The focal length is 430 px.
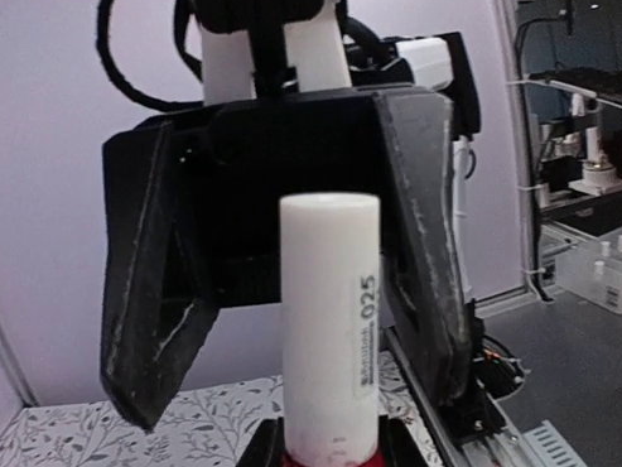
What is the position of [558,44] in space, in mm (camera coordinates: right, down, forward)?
(2188, -1668, 3128)

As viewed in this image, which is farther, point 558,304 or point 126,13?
point 558,304

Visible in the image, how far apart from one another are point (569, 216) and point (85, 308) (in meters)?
1.216

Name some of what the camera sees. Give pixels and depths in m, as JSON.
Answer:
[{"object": "cap", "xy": [329, 325], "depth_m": 0.059}]

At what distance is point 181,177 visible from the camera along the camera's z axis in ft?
0.392

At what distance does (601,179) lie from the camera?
1094 millimetres

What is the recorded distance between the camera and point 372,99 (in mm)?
117

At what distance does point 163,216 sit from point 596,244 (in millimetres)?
818

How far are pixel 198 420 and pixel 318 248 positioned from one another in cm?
62.0

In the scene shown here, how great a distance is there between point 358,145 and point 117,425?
66.0 cm

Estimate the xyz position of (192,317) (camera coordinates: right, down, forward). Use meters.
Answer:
(-0.032, 0.022, 0.110)

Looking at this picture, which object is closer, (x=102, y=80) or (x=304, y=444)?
(x=304, y=444)

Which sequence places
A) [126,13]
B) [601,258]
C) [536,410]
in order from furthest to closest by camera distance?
[601,258] → [126,13] → [536,410]

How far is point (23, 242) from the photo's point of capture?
0.646m

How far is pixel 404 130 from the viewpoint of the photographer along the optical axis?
0.340ft

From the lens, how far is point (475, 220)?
699 millimetres

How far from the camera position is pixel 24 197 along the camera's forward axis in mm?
627

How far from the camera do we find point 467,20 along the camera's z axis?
24.01 inches
